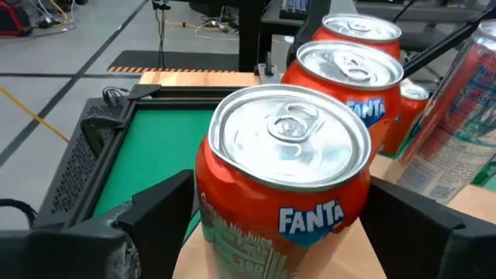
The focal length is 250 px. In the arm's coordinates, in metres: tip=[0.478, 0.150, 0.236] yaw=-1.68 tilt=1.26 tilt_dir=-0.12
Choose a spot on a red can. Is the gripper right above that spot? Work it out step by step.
Red can: pixel (343, 69)
Spot straight below the gripper: (273, 185)
Gap right in the picture ≈ 0.035 m
Gap up in the picture ≈ 0.043 m
Picture right, in the arm's axes = (cos(yaw), sin(yaw)) = (cos(-1.68), sin(-1.68)) = (-0.109, -0.994)
Picture up, in the arm's axes = (-sin(yaw), cos(yaw)) = (0.994, -0.109)
Move = gap right × picture right + gap up × picture up = 0.035 × (-0.109, -0.994) + 0.043 × (0.994, -0.109) = (0.039, -0.039) m
Goal = tip + move = (0.478, 0.150) + (0.039, -0.039) = (0.517, 0.111) m
Length of the move = √(0.039² + (-0.039)²) = 0.055 m
Lined up (within 0.02 m)? 0.055 ≥ 0.02, so no
